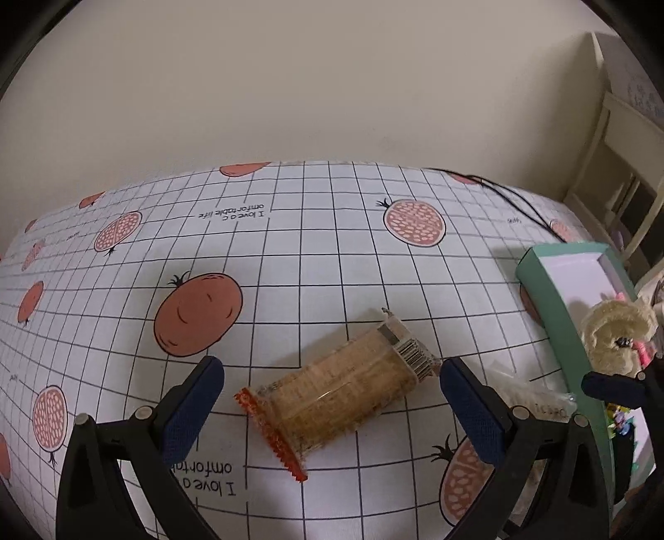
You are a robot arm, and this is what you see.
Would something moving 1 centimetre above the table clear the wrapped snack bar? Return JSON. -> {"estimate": false}
